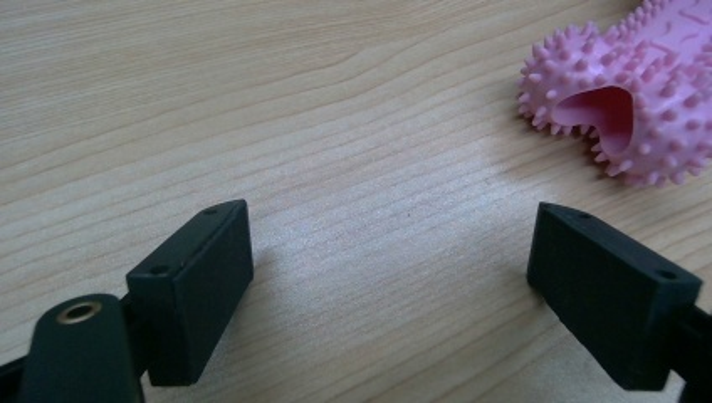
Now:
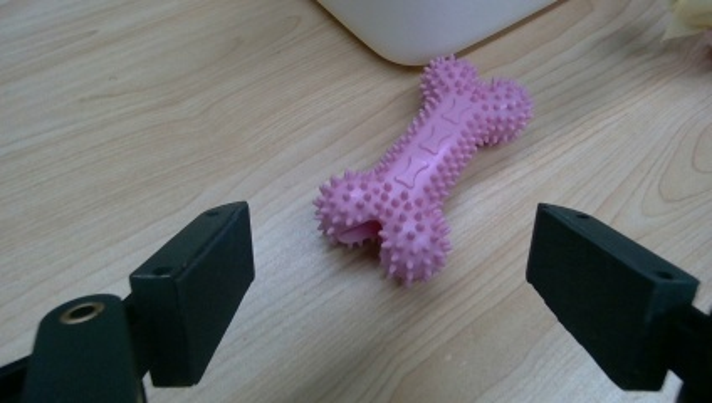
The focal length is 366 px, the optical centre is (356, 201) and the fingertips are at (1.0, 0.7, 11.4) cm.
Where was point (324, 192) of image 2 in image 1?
[538, 52]
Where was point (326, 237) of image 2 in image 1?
[520, 120]
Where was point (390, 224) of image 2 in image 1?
[648, 90]
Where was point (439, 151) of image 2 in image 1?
[709, 21]
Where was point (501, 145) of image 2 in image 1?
out of view
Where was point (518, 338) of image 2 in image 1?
out of view
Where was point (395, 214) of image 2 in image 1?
[656, 78]
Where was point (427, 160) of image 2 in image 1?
[696, 29]
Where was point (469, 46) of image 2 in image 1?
out of view
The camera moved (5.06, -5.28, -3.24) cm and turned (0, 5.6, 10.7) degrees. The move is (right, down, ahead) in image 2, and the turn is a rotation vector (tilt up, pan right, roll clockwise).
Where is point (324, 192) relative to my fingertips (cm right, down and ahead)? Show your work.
Match in image 1: (538, 52)
Lens distortion: small
Corrected for the turn = (538, 52) rotated by (0, -5.6, -10.7) degrees = (466, 31)
Parallax in y = 31 − 192 = -161 px
Pixels from centre = 31 − 201 = -170 px
Depth = (focal length × move down − pixels from centre × move ahead) / parallax = (366 × (-5.28) − (-170) × (-3.24)) / (-161) = (-1932.48 − 550.8) / (-161) = -2483.28 / (-161) = 15.4 cm
Right of the camera = (x − centre x) × depth / focal length = (324 − 356) × 15.4 / 366 = -1.3 cm
Down from the camera = (y − centre y) × depth / focal length = (192 − 201) × 15.4 / 366 = -0.4 cm
From the fingertips = (right, down, depth) − fingertips = (-1.3, -0.4, 15.4) − (1.0, 0.7, 11.4) = (-2.3, -1.1, 4.0) cm
Would closing now pinch that exact spot? no
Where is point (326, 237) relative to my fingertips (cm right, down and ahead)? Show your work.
Match in image 1: (520, 120)
Lens distortion: small
Corrected for the turn = (520, 120) rotated by (0, -5.6, -10.7) degrees = (462, 98)
Parallax in y = 98 − 237 = -139 px
Pixels from centre = 98 − 201 = -103 px
Depth = (focal length × move down − pixels from centre × move ahead) / parallax = (366 × (-5.28) − (-103) × (-3.24)) / (-139) = (-1932.48 − 333.72) / (-139) = -2266.2 / (-139) = 16.3 cm
Right of the camera = (x − centre x) × depth / focal length = (326 − 356) × 16.3 / 366 = -1.3 cm
Down from the camera = (y − centre y) × depth / focal length = (237 − 201) × 16.3 / 366 = 1.6 cm
From the fingertips = (right, down, depth) − fingertips = (-1.3, 1.6, 16.3) − (1.0, 0.7, 11.4) = (-2.3, 0.9, 4.9) cm
Would closing now pinch that exact spot? no
